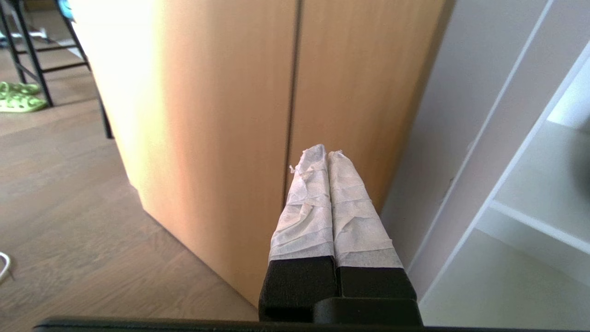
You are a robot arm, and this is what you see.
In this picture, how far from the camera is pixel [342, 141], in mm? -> Roughly 438 mm from the viewpoint.
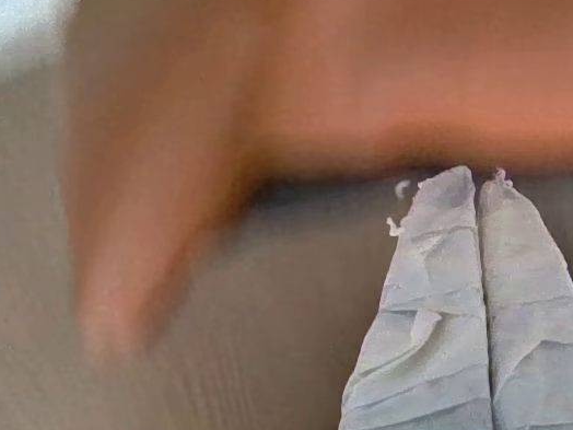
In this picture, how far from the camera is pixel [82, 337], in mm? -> Roughly 466 mm from the viewpoint.
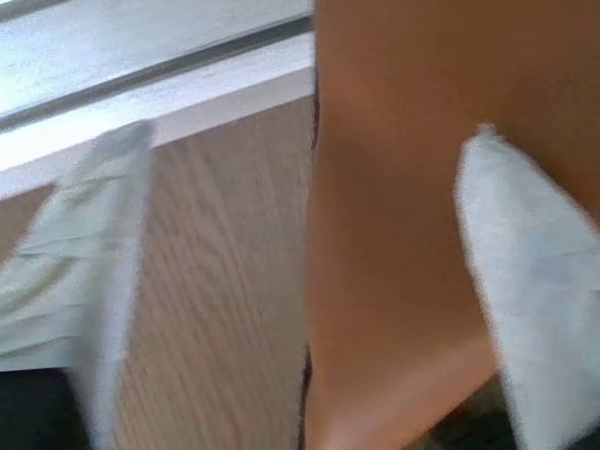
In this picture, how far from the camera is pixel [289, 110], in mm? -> Roughly 358 mm from the viewpoint.
